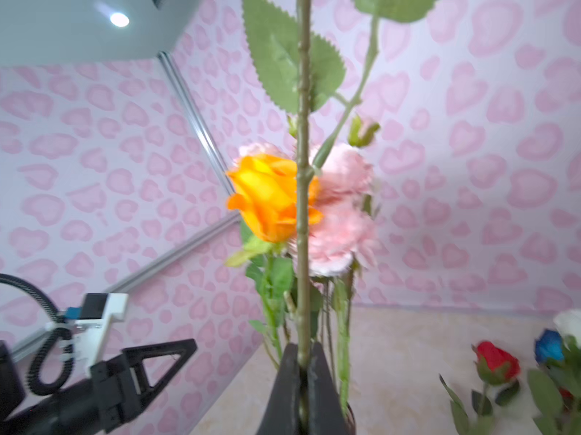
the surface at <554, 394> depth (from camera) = 32.4 centimeters
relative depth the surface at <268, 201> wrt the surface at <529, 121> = -23.0 centimeters
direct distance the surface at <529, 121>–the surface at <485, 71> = 10.7 centimeters
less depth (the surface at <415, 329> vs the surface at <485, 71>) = the surface at <485, 71>
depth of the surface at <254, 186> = 16.1 centimeters
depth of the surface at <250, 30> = 8.5 centimeters
